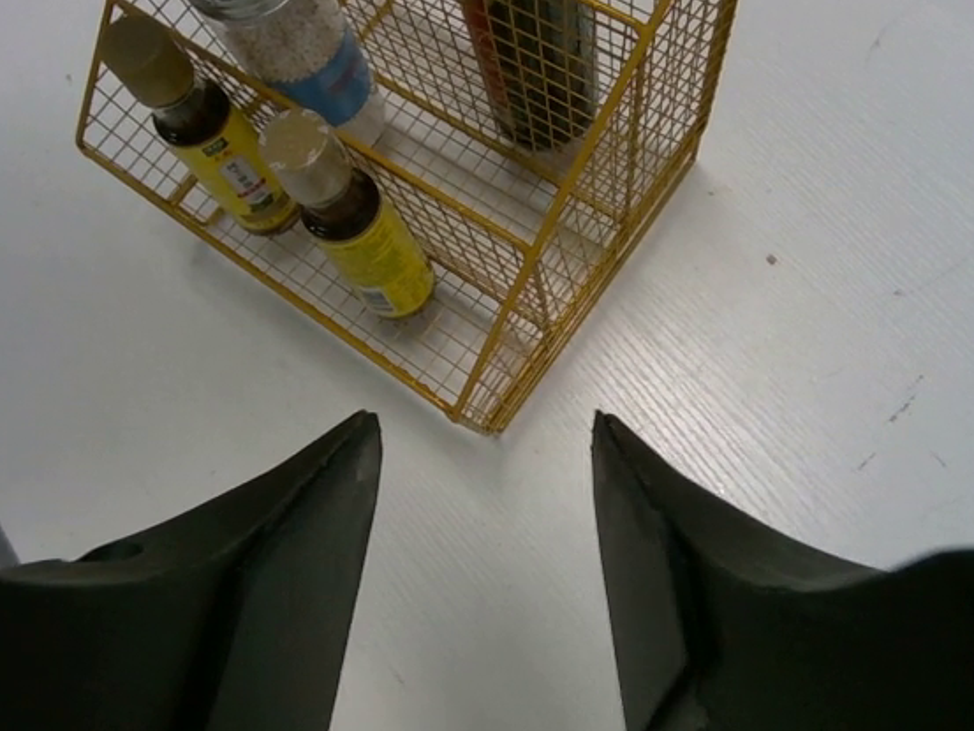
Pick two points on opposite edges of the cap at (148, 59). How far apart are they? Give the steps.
Physical span ≈ 2.7 cm
Edge pixels: (121, 82), (171, 40)
Apparent span = √((171 − 121)² + (82 − 40)²) = 65 px
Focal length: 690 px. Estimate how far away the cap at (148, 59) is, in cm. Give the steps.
Depth = focal length × physical span / apparent span = 690 × 2.7 / 65 = 28.7 cm
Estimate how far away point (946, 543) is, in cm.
36.4
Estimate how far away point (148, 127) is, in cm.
50.2
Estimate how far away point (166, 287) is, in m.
0.47
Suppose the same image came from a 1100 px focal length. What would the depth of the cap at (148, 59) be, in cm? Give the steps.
Depth = focal length × physical span / apparent span = 1100 × 2.7 / 65 = 45.7 cm
